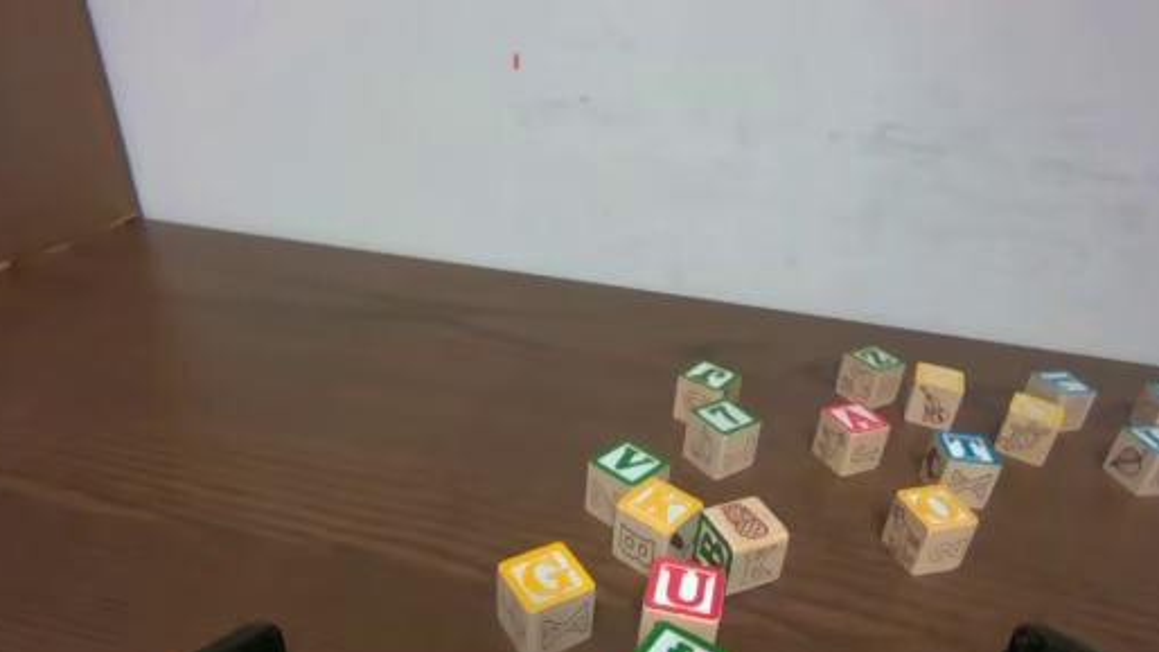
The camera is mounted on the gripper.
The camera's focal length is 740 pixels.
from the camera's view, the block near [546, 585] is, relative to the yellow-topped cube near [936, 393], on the left.
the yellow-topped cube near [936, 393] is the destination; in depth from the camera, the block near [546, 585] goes farther
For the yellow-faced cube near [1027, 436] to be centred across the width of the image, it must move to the left.
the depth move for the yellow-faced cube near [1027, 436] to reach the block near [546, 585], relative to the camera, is closer
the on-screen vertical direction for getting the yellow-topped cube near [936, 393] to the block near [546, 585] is down
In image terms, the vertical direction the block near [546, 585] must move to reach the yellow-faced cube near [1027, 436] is up.
